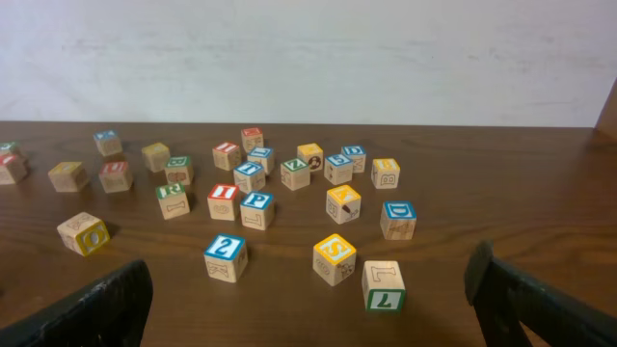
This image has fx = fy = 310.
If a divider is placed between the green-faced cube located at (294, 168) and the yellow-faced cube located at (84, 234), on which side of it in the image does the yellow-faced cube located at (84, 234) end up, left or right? Left.
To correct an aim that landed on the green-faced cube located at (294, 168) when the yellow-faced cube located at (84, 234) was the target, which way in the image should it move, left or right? Left.
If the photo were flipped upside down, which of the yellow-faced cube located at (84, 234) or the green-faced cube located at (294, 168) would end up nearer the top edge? The yellow-faced cube.
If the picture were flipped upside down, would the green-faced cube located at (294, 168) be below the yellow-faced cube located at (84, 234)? Yes.
